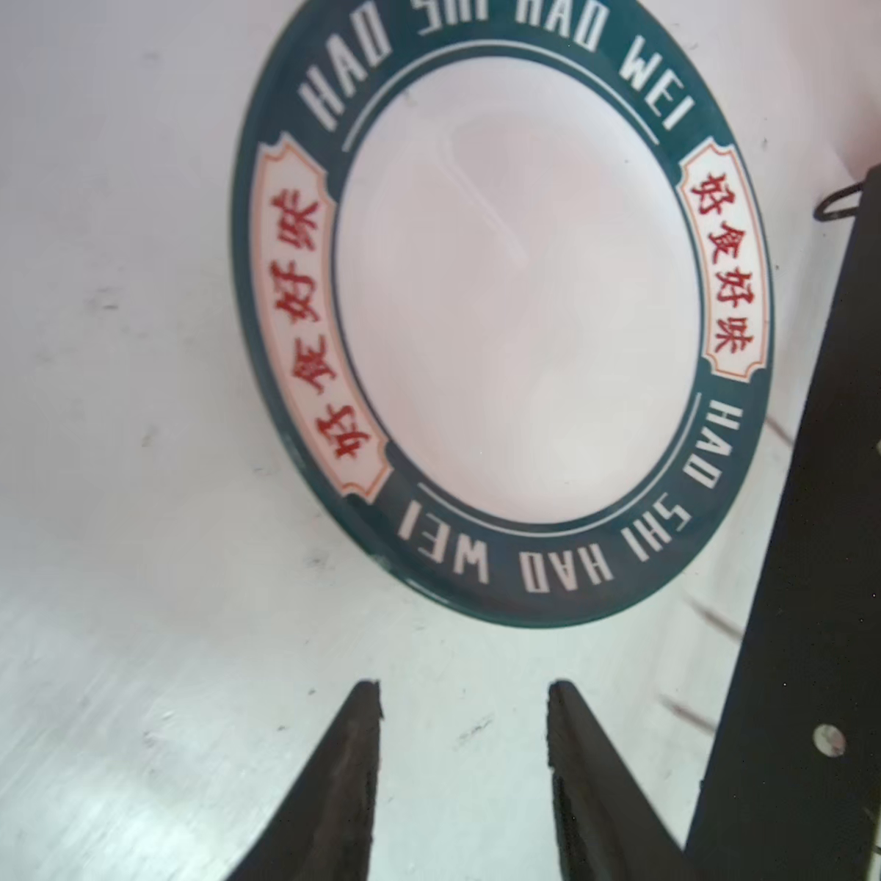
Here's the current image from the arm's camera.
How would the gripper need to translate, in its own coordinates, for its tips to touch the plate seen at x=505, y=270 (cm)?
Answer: right 2, up 6 and forward 12
